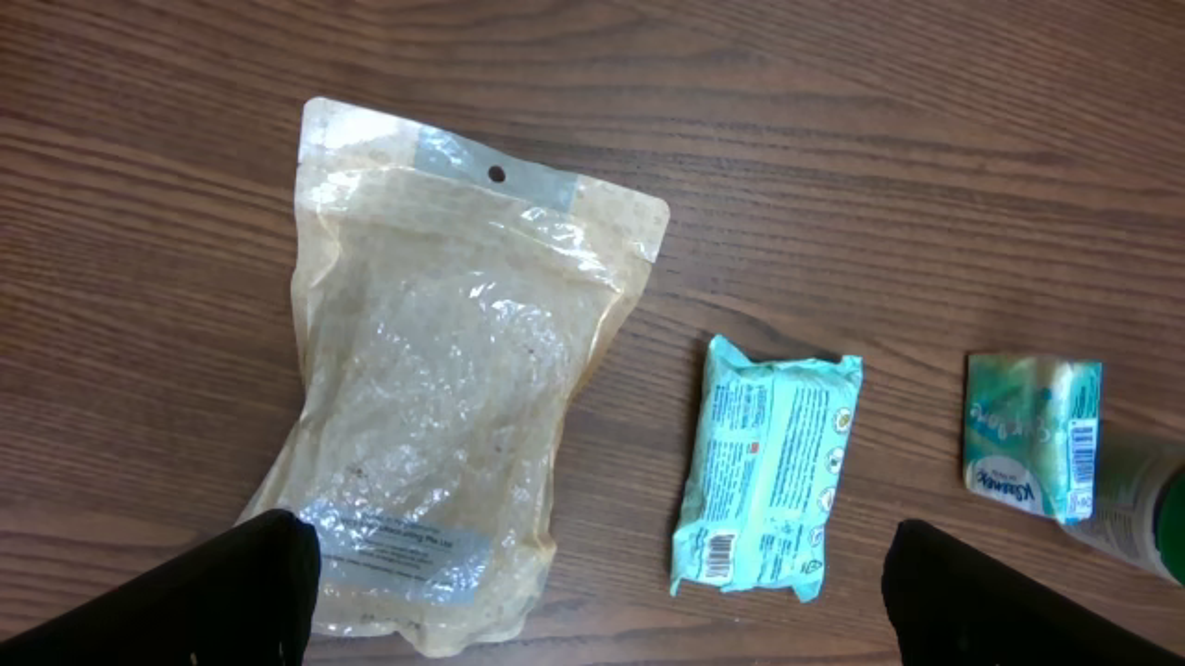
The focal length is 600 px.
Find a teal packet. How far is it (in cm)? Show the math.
Location: (780, 404)
Edges: (744, 588), (785, 361)
Size in the image = sqrt((785 - 744)^2 + (588 - 361)^2) = 231 px
Physical size ≈ 11.6 cm
Depth = focal length * physical size / size in the image = 600 * 11.6 / 231 = 30.1 cm
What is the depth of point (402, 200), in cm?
25.3
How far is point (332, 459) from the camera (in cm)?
24.3
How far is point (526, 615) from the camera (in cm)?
29.8
